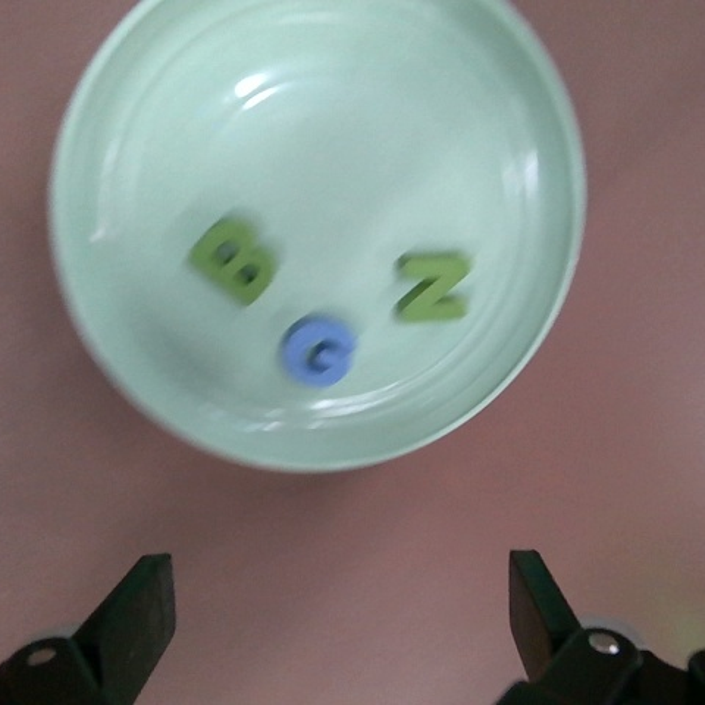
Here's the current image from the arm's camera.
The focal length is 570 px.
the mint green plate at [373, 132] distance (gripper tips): 15.7 centimeters
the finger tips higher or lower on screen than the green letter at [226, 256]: lower
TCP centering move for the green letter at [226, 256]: 4.9 centimeters left, then 9.1 centimeters up
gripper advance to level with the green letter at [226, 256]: 7.2 centimeters
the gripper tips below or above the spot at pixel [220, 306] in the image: below
